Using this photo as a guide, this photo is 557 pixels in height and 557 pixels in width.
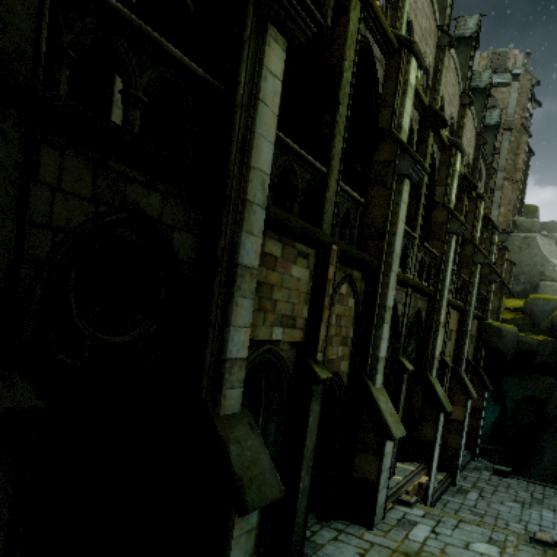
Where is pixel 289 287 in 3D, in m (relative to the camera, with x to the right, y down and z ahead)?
(0.23, 0.21, 8.74)

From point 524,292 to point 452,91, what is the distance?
62.0 ft

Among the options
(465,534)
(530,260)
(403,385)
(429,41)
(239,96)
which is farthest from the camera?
(530,260)

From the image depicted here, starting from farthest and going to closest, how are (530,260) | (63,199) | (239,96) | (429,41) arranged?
(530,260)
(429,41)
(239,96)
(63,199)

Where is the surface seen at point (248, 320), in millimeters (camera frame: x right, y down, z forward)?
(-413, 639, 6964)

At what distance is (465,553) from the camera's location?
9776mm

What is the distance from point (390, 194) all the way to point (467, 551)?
8983 millimetres

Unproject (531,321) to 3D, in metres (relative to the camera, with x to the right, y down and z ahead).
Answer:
(18.54, 3.07, 31.90)

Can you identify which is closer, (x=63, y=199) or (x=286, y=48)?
(x=63, y=199)

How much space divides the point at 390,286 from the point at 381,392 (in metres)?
2.77

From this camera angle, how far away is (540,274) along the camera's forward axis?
123 feet

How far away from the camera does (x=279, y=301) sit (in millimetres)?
8480

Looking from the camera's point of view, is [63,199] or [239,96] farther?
[239,96]

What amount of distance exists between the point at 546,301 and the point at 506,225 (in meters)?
11.9

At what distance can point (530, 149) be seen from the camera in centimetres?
4546

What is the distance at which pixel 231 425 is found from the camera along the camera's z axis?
6.58 m

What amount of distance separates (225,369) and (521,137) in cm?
4473

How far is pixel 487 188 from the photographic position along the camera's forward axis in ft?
129

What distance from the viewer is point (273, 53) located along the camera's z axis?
710cm

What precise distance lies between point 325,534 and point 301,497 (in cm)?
222

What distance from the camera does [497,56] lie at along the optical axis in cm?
4479

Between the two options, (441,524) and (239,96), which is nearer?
(239,96)

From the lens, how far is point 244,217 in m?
6.76
